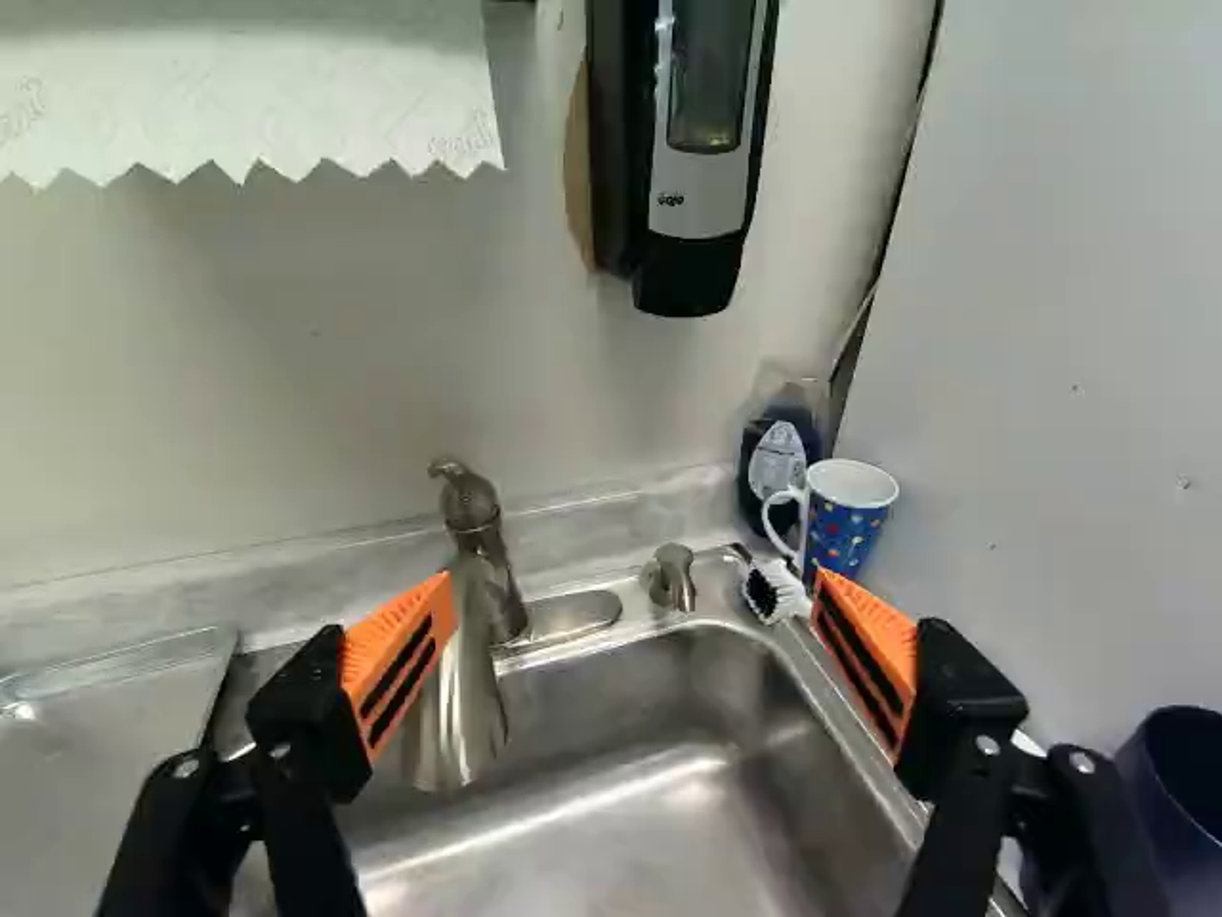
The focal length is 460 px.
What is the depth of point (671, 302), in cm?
36.6
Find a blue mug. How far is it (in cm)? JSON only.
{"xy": [846, 497], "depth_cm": 46.6}
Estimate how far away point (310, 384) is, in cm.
40.2
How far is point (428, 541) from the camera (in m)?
0.496
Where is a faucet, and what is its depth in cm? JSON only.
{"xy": [455, 726], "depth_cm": 22.0}
